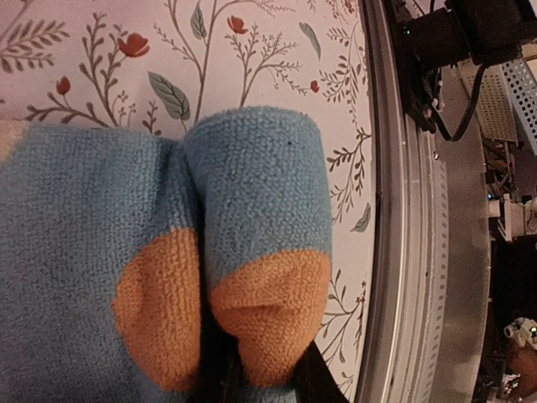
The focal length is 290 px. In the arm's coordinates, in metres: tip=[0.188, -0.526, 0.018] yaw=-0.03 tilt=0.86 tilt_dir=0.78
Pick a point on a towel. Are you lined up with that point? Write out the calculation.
Towel: pixel (112, 211)
Spot straight below the gripper: (239, 329)
Gap right in the image ≈ -0.051 m
Gap up in the image ≈ 0.043 m
Image right, in the arm's axes = (cos(yaw), sin(yaw)) = (cos(-0.03), sin(-0.03)) = (1.000, -0.030)
Image up, in the arm's axes = (-sin(yaw), cos(yaw)) = (0.030, 1.000)
Move = gap right · image right + gap up · image up = -0.051 · (1.000, -0.030) + 0.043 · (0.030, 1.000) = (-0.050, 0.045) m
Goal = tip + move = (0.188, -0.526) + (-0.050, 0.045) = (0.138, -0.481) m
Distance to move = √((-0.050)² + 0.045²) = 0.067 m
Lined up (within 0.02 m)? 0.067 ≥ 0.02, so no
